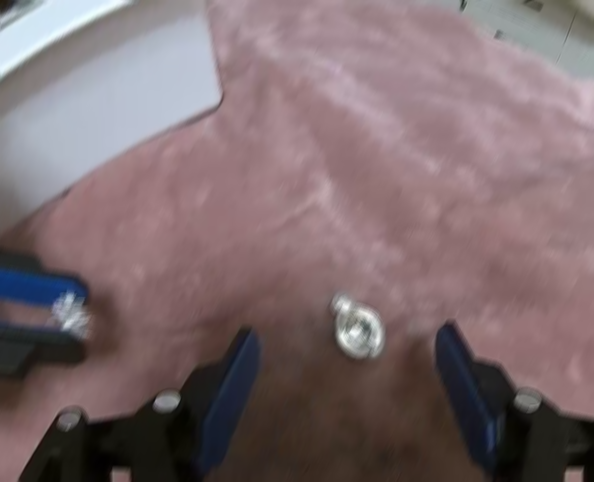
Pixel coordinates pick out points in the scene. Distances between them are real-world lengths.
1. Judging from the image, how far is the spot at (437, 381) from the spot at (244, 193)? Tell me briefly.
Around 0.124 m, point to point.
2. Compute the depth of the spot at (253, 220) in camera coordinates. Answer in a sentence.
The depth is 0.168 m.
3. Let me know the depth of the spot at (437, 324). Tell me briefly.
Around 0.132 m.
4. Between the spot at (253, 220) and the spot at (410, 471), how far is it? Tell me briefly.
Just about 0.126 m.
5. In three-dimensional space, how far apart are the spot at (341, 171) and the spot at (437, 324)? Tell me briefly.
Best guess: 0.090 m.
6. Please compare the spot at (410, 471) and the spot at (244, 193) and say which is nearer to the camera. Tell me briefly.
The spot at (410, 471).
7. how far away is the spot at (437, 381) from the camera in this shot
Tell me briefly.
About 0.119 m from the camera.
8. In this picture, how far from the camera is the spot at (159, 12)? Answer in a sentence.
That's 0.148 m.
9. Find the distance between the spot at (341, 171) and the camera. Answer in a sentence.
The spot at (341, 171) sits about 0.178 m away.
